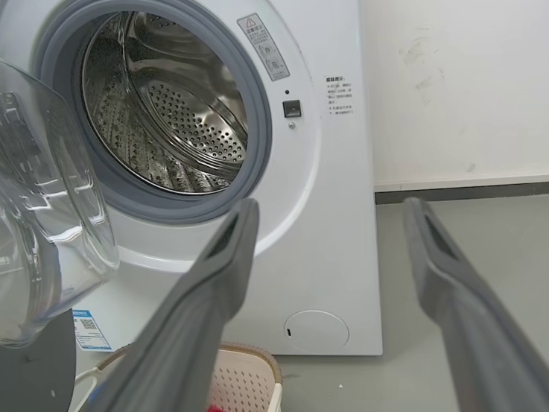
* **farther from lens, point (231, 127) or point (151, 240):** point (231, 127)
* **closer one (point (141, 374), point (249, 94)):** point (141, 374)
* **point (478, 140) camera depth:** 98.9 cm
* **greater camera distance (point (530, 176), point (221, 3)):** point (530, 176)
